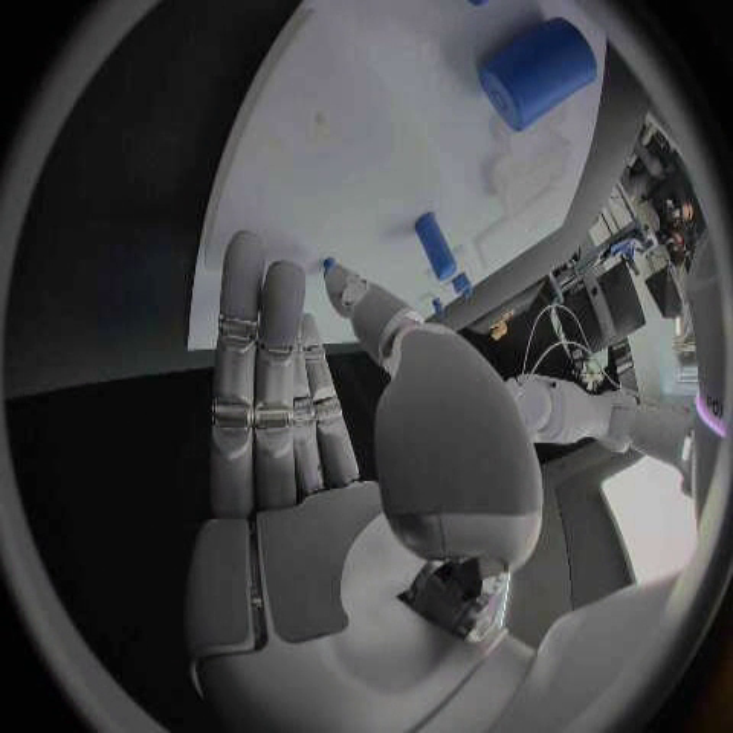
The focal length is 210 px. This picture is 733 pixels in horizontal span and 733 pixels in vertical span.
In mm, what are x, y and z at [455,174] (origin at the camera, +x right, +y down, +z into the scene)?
(66, -106, 111)

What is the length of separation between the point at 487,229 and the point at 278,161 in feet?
0.71

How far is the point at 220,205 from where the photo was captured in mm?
69

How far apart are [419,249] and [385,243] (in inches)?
1.76

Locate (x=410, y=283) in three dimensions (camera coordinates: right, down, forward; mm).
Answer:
(59, -79, 235)

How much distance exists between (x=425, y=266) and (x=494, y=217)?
8.8 centimetres

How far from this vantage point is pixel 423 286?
25.9 centimetres

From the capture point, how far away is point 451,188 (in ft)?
0.40

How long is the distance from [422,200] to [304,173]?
85 millimetres

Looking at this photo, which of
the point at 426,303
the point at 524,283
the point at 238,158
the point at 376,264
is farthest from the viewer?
the point at 524,283

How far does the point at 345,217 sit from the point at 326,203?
0.060 feet

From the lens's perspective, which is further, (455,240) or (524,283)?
(524,283)

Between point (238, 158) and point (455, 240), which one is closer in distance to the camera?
point (238, 158)

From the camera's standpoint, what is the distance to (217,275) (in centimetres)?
11.4

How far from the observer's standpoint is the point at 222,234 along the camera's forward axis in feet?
0.26

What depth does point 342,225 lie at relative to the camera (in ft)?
0.39

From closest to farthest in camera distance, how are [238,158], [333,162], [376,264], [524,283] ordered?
[238,158]
[333,162]
[376,264]
[524,283]

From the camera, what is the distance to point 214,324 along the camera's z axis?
0.513ft

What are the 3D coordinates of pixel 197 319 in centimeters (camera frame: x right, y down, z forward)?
(-13.6, -3.1, 13.8)

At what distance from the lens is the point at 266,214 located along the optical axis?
8.7 centimetres

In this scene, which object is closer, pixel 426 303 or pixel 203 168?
pixel 203 168

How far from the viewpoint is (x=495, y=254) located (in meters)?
0.24

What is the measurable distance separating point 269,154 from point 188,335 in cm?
15.5
